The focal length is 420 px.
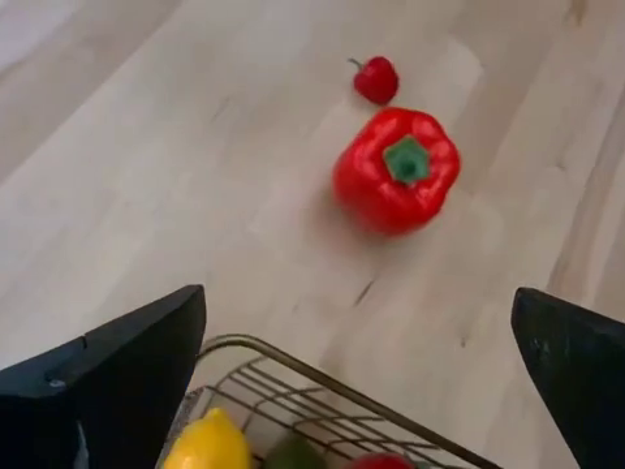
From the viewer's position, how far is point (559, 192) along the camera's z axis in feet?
1.252

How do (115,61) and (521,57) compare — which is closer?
(115,61)

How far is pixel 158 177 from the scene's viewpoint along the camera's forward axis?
0.288 metres

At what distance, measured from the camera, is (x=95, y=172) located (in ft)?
0.912

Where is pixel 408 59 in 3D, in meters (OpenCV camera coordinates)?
(0.084, -0.153, 0.369)

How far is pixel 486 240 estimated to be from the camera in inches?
13.71

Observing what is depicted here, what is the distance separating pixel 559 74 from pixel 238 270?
1.212 feet

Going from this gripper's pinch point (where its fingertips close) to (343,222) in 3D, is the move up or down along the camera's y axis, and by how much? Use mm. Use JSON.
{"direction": "up", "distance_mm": 29}

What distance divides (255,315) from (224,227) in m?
0.064

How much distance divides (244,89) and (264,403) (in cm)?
22.6

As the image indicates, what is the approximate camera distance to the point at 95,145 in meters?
0.282

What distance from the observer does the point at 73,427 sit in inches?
2.52

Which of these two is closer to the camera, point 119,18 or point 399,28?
point 119,18

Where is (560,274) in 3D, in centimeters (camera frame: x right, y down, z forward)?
(21.4, 3.4, 36.1)

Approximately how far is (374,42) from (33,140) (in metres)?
0.272

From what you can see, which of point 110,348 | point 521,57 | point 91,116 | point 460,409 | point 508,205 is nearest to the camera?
point 110,348

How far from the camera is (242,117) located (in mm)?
315

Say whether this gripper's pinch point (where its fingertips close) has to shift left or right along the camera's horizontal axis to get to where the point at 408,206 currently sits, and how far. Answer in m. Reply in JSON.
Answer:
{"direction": "right", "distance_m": 0.048}

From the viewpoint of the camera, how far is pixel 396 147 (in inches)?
10.01

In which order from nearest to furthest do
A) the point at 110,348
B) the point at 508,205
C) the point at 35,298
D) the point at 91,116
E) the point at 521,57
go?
the point at 110,348, the point at 35,298, the point at 91,116, the point at 508,205, the point at 521,57

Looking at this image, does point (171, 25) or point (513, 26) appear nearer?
point (171, 25)

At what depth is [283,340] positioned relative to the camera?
0.286 metres

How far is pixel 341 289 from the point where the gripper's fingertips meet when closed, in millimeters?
197

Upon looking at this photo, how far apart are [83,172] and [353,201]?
0.177 m

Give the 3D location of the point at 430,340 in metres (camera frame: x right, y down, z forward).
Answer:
(0.088, 0.080, 0.315)

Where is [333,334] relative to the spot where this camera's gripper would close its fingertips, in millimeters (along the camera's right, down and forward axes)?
(5, 50, 187)

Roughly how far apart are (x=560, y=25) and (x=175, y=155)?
1.346ft
